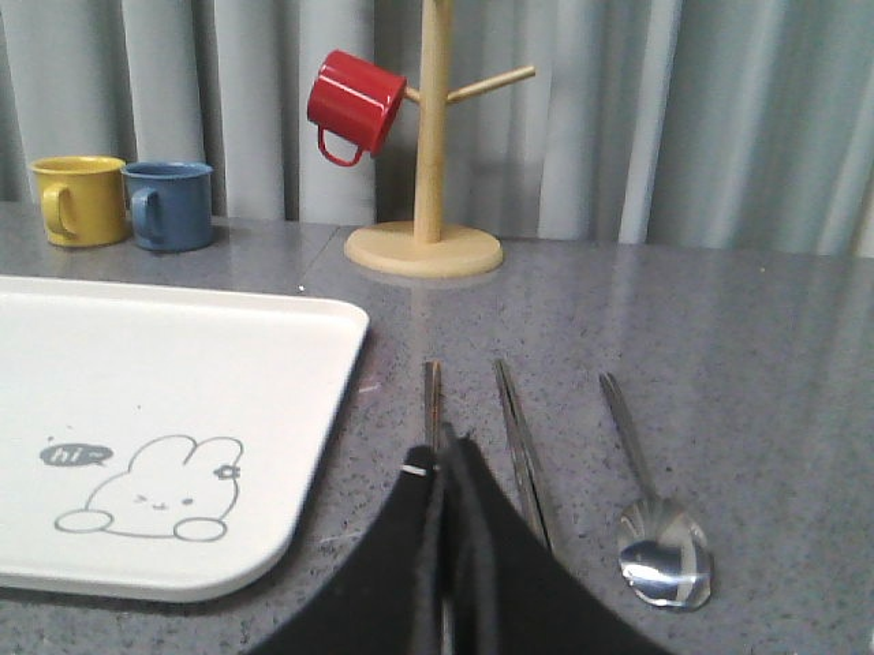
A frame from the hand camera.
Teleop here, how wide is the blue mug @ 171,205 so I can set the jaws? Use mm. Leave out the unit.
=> 66
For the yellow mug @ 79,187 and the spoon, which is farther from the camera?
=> yellow mug
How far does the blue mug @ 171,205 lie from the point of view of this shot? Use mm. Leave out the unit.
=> 576
